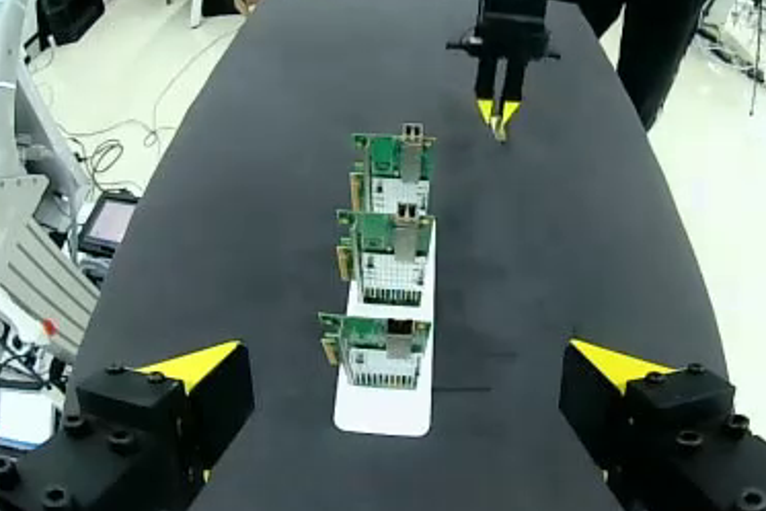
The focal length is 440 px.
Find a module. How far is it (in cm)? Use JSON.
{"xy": [378, 349], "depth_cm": 27.5}
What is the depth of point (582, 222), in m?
0.463
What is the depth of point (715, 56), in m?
2.423
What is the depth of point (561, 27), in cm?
75.1
